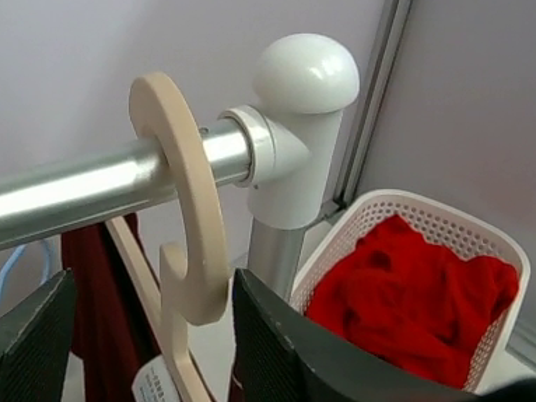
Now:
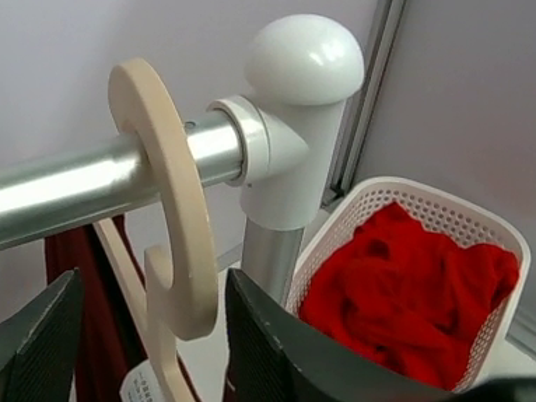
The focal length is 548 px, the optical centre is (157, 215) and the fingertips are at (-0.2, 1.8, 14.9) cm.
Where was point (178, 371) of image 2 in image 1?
[189, 362]
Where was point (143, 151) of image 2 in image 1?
[162, 154]
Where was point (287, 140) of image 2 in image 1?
[290, 146]
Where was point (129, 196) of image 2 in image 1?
[149, 193]
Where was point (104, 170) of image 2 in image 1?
[126, 170]
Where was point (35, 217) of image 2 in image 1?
[46, 217]
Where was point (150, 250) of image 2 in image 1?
[165, 246]
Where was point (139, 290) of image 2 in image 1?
[152, 287]
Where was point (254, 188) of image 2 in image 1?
[260, 189]
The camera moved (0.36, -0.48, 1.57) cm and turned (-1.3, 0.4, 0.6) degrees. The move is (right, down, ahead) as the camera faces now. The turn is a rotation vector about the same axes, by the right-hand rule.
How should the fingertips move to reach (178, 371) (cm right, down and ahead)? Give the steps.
Match in image 1: (189, 362)
Lens distortion: small
Corrected for the turn = (189, 362) rotated by (1.3, -0.4, -0.6) degrees = (186, 348)
Shift in y = 348 − 371 = -23 px
Pixels from centre = 348 − 215 = 133 px
Depth = (focal length × move down − pixels from centre × move ahead) / shift = (548 × (-0.48) − 133 × 1.57) / (-23) = (-263.04 − 208.81) / (-23) = -471.85 / (-23) = 20.5 cm
Right of the camera = (x − centre x) × depth / focal length = (178 − 157) × 20.5 / 548 = 0.8 cm
Down from the camera = (y − centre y) × depth / focal length = (371 − 215) × 20.5 / 548 = 5.8 cm
From the fingertips = (right, down, depth) − fingertips = (0.8, 5.8, 20.5) − (-0.2, 1.8, 14.9) = (1.0, 4.0, 5.6) cm
Would closing now pinch that exact spot? no
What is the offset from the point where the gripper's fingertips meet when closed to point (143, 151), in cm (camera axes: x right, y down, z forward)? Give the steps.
Match in image 1: (162, 154)
Lens distortion: small, but the point shifts too little to triangulate reliably
Depth ≈ 13.8 cm
Right of the camera = (x − centre x) × depth / focal length = (143 − 157) × 13.8 / 548 = -0.4 cm
Down from the camera = (y − centre y) × depth / focal length = (151 − 215) × 13.8 / 548 = -1.6 cm
From the fingertips = (right, down, depth) − fingertips = (-0.4, -1.6, 13.8) − (-0.2, 1.8, 14.9) = (-0.2, -3.4, -1.1) cm
Would closing now pinch that exact spot? no
